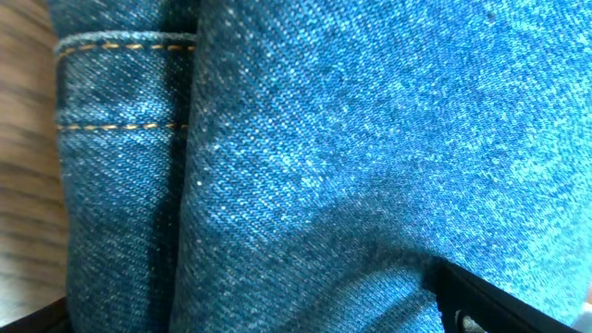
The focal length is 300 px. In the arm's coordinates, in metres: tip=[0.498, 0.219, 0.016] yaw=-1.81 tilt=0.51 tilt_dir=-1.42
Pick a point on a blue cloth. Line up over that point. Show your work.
Blue cloth: at (268, 218)
Where the gripper would land: (294, 273)
Gap right in the image: about -0.014 m
Gap up in the image: about 0.027 m
Image right, in the arm's axes = (cos(yaw), sin(yaw)) = (cos(-1.81), sin(-1.81)) = (-0.237, -0.972)
Image up, in the arm's axes = (-sin(yaw), cos(yaw)) = (0.972, -0.237)
Move = gap right * image right + gap up * image up = -0.014 * (-0.237, -0.972) + 0.027 * (0.972, -0.237) = (0.030, 0.007) m
Target = tip + move = (0.498, 0.219) + (0.030, 0.007) = (0.528, 0.226) m
Length of the move = sqrt(0.030^2 + 0.007^2) = 0.031 m
Lined up before the move (within 0.02 m)? 0.031 >= 0.02, so no
